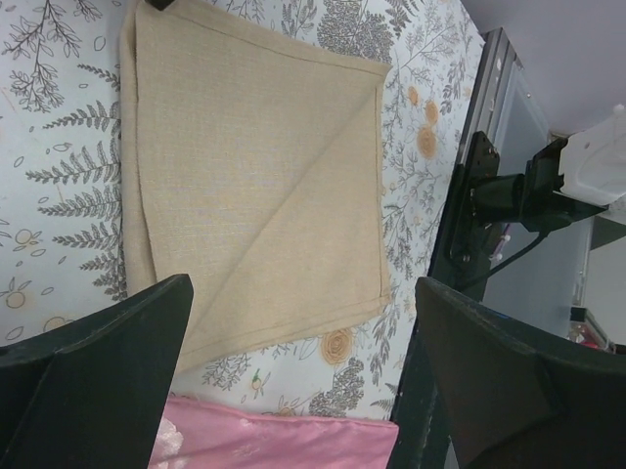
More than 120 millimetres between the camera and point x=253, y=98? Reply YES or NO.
YES
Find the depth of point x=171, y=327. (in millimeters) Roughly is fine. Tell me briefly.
Maybe 130 millimetres.
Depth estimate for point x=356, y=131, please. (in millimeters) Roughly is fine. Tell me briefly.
376 millimetres or so.
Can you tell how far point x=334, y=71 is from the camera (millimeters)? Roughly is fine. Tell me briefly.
The depth is 358 millimetres.
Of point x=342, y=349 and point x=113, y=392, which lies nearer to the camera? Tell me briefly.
Point x=113, y=392, it seems.
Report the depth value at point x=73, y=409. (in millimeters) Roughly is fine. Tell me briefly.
The depth is 75 millimetres.
